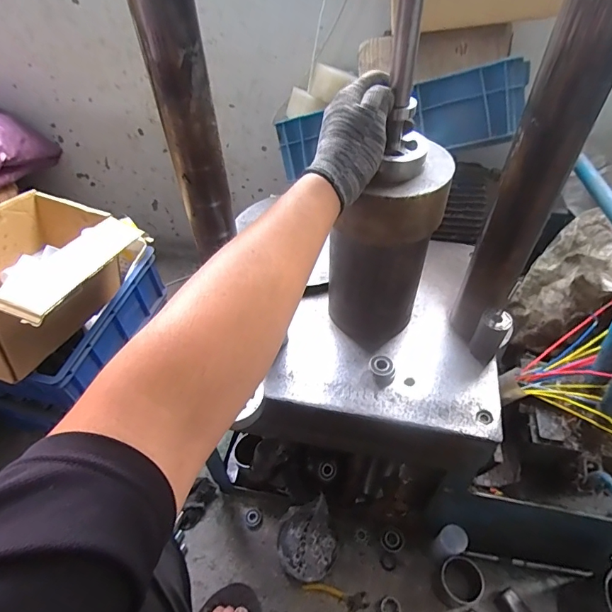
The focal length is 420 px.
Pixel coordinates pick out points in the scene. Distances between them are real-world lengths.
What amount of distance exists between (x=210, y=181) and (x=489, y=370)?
0.465m

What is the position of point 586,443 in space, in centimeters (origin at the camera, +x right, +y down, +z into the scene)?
(40.7, 20.0, 61.0)

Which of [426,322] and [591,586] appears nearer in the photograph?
[426,322]

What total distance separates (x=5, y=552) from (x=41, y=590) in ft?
0.076

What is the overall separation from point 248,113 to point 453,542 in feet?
3.468

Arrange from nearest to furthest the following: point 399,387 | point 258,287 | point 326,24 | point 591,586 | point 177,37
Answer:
point 258,287
point 177,37
point 399,387
point 591,586
point 326,24

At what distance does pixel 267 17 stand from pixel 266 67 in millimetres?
102

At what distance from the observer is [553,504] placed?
2.142 ft

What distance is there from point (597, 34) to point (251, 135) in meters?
0.905

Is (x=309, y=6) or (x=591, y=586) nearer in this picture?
(x=591, y=586)

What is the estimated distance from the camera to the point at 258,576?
0.807 meters

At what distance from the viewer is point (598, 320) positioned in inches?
25.19

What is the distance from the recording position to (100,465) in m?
0.224

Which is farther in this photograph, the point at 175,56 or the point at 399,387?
the point at 399,387

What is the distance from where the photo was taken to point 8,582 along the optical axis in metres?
0.179

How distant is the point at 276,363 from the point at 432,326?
247 mm

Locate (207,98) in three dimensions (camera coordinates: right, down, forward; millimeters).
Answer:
(-112, -236, 478)

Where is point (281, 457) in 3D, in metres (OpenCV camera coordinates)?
(-0.049, 0.304, 0.838)

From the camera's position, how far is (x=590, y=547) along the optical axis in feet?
2.503

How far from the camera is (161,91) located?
1.509 ft

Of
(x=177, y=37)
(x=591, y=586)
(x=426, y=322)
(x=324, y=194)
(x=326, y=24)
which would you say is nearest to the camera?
(x=324, y=194)

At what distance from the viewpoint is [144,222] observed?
56.47 inches

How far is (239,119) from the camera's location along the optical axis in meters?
1.102
